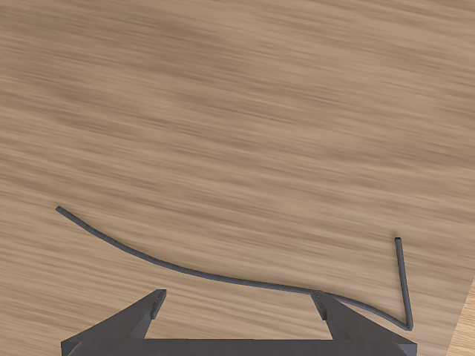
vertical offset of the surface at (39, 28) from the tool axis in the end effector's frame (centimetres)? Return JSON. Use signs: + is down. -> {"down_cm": -20.1}
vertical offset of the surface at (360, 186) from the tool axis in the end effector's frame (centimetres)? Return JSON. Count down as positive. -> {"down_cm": -6.1}
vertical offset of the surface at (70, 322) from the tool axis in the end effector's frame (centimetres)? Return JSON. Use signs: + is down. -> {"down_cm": 8.4}
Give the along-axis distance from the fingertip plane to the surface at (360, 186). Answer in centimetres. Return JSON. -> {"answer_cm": 7.1}
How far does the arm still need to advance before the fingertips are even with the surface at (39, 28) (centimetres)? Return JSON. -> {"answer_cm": 8.2}
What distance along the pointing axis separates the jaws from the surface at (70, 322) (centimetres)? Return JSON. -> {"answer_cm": 8.7}
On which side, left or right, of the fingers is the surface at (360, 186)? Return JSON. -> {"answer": "right"}
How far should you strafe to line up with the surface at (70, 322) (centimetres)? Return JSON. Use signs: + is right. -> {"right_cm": -17.3}
